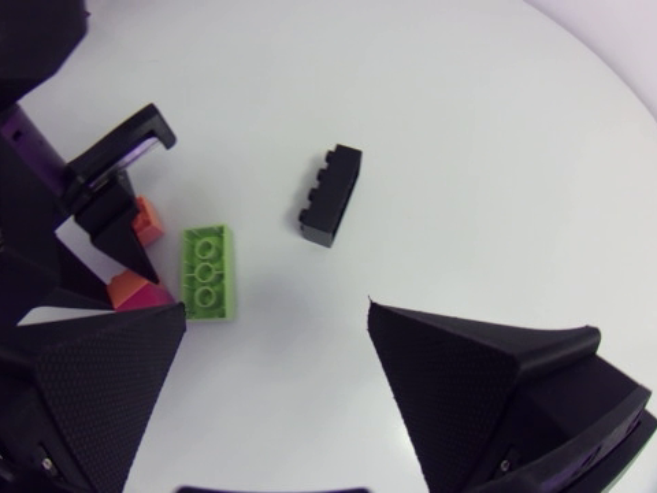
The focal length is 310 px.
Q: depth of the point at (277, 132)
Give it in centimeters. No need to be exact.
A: 24 cm
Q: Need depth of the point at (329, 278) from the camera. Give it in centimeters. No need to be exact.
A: 21 cm
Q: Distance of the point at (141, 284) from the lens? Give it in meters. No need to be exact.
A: 0.17 m
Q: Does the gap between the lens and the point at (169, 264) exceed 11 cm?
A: yes
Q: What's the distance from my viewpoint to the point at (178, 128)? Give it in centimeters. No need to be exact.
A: 25 cm
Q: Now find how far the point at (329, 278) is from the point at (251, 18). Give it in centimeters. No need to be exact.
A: 33 cm
